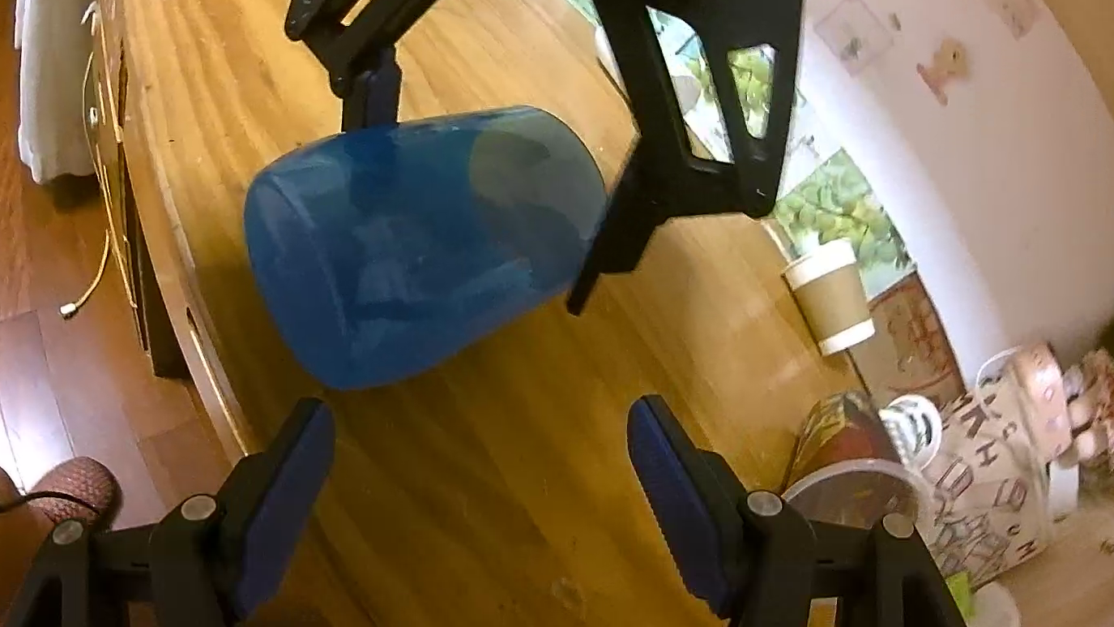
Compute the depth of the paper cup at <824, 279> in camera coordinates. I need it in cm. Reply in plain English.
In this image, the depth of the paper cup at <824, 279> is roughly 33.3cm.
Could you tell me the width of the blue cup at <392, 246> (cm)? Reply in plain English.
To fit around the blue cup at <392, 246>, the fingers should spread 6.1cm.
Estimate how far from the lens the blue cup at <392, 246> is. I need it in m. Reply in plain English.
From the viewpoint of this photo, the blue cup at <392, 246> is 0.110m away.
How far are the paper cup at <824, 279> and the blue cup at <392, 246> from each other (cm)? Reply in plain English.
The straight-line distance between the paper cup at <824, 279> and the blue cup at <392, 246> is 36.8cm.
